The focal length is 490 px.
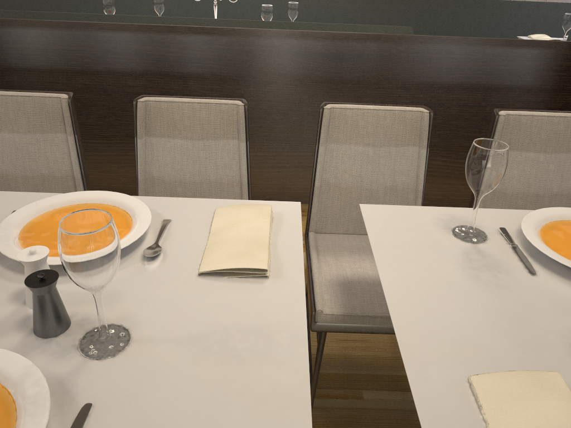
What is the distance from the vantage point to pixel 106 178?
285cm

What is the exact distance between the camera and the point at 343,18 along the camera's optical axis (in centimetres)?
452

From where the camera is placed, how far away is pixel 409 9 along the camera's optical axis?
4492mm

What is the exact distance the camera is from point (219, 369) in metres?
0.77

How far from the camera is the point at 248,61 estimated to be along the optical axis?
255cm

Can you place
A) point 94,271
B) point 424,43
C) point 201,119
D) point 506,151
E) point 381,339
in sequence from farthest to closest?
point 424,43 → point 381,339 → point 201,119 → point 506,151 → point 94,271

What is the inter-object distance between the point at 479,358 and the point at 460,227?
438mm

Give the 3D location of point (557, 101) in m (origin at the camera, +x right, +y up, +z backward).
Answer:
(1.45, 0.49, -2.64)

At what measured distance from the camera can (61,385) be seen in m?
0.73

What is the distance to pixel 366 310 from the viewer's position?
135cm

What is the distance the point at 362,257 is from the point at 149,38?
1.64 meters

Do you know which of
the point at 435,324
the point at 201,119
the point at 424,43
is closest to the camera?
the point at 435,324

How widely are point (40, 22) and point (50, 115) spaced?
1161mm

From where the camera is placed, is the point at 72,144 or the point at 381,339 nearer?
the point at 72,144

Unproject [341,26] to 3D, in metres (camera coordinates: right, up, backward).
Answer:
(0.30, 0.88, -2.62)

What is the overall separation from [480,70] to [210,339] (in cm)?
226

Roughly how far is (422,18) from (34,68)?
11.0 feet

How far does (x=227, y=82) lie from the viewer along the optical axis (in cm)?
260

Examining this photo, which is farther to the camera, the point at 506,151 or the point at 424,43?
the point at 424,43

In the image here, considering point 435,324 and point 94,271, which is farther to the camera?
point 435,324

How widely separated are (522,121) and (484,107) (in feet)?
3.68

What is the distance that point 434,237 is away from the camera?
1.16 m

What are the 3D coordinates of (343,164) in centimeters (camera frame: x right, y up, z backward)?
(19, 10, -164)
